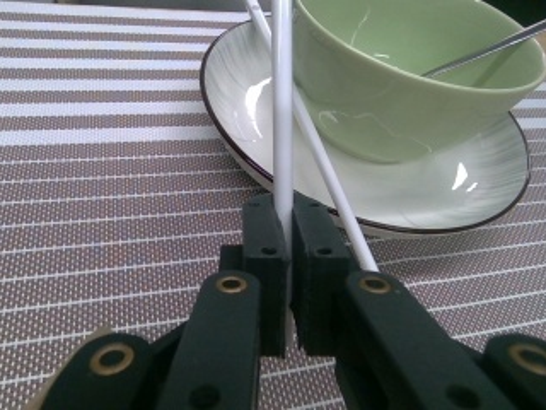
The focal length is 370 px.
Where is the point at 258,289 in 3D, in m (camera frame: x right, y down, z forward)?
(-0.003, 0.016, 0.070)

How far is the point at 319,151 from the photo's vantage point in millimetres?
161

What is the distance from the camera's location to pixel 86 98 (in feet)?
0.674

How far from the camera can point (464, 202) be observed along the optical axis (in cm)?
19.6

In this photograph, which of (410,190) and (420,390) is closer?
(420,390)

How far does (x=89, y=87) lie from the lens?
0.211 metres

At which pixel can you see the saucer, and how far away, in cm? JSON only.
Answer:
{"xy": [239, 94], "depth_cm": 21.7}

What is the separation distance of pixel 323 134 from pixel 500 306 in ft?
0.382

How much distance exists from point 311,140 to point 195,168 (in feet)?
0.206

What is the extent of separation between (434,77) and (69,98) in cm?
21.0

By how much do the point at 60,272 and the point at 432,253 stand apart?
0.559 feet

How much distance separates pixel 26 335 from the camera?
125 mm

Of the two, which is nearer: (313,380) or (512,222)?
(313,380)

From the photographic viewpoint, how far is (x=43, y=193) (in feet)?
0.528

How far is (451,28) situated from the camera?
0.724 ft

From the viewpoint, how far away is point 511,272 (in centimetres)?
19.3

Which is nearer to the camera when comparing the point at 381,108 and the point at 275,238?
the point at 275,238

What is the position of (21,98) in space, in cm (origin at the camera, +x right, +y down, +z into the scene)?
(-14.1, -6.0, 19.4)
